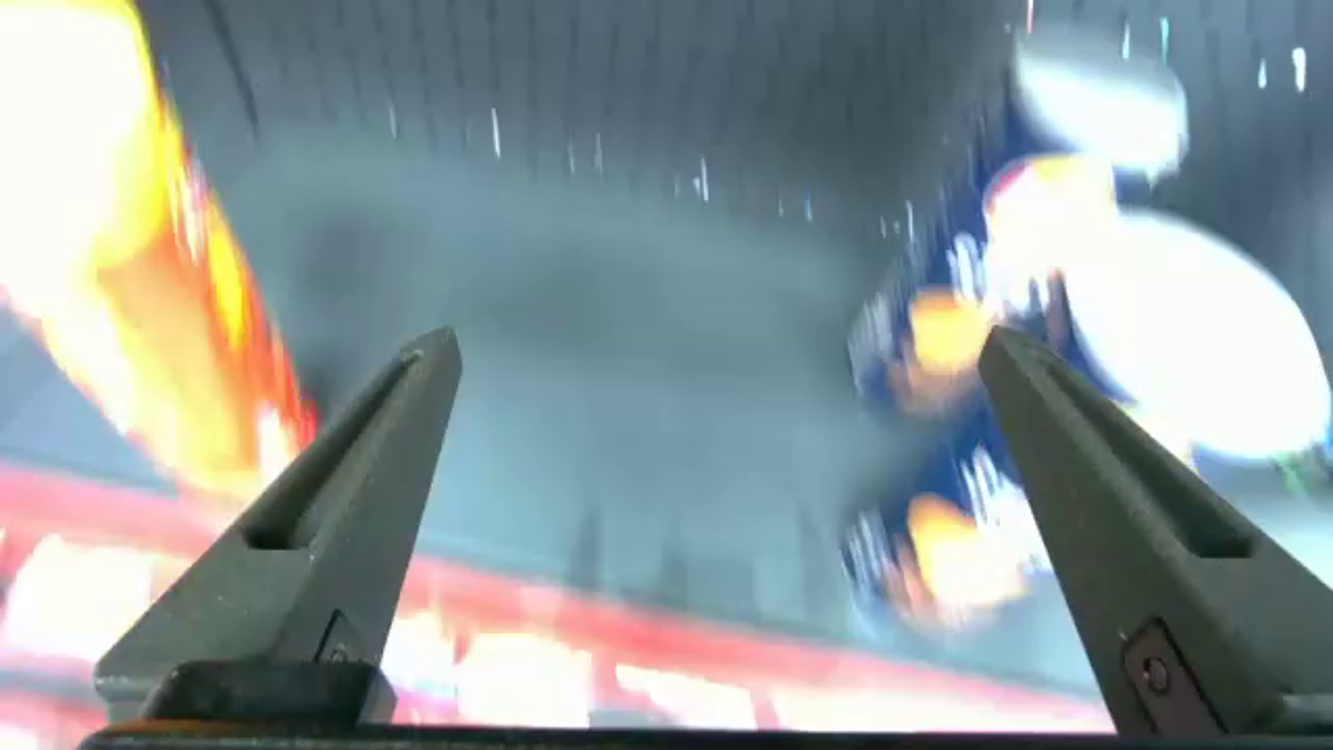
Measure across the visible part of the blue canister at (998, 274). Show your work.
Real span ≈ 20.9 cm
Edge pixels: (919, 412), (1123, 58)
Span in the image = √((1123 - 919)² + (412 - 58)²) = 409 px
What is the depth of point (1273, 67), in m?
0.399
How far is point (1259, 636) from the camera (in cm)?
6.5
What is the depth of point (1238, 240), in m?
0.487
